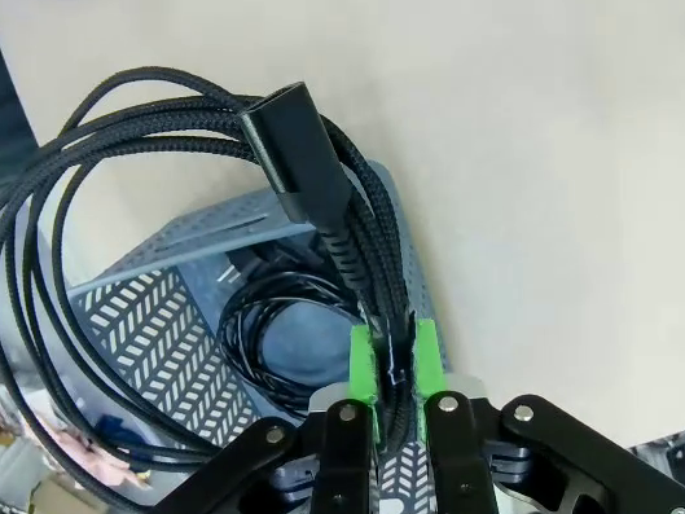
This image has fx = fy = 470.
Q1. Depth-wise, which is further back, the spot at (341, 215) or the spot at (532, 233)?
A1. the spot at (532, 233)

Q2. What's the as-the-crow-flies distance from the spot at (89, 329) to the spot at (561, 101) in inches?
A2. 14.1in

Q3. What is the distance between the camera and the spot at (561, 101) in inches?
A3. 11.0in

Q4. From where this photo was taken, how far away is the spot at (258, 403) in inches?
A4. 18.2in

